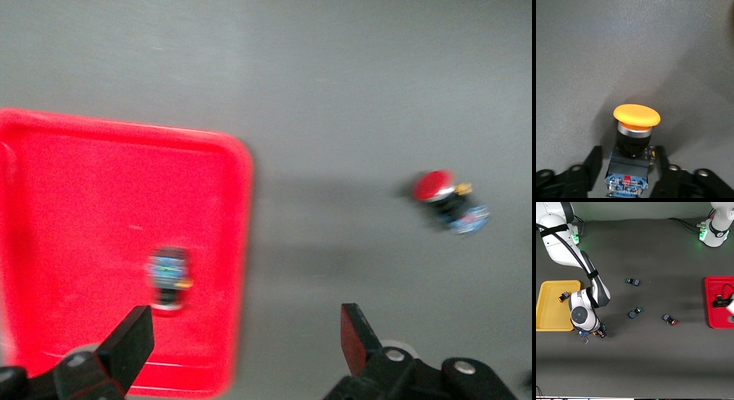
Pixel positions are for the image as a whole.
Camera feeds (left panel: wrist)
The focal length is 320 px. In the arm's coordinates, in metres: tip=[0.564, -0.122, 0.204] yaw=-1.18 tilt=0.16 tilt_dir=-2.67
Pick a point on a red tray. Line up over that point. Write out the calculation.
Red tray: at (75, 209)
Spot straight below the gripper: (257, 213)
Error right in the picture ~ -0.203 m
Error up in the picture ~ 0.011 m
Picture right, in the arm's axes = (cos(yaw), sin(yaw)) = (cos(-1.18), sin(-1.18)) = (0.381, -0.925)
Picture up, in the arm's axes = (-sin(yaw), cos(yaw)) = (0.925, 0.381)
Move = error right * picture right + error up * picture up = -0.203 * (0.381, -0.925) + 0.011 * (0.925, 0.381) = (-0.067, 0.192) m
New position = tip + move = (0.564, -0.122) + (-0.067, 0.192) = (0.497, 0.070) m
Length of the move = sqrt((-0.067)**2 + 0.192**2) = 0.203 m
Lined up to begin with (within 0.02 m)? 0.203 >= 0.02, so no
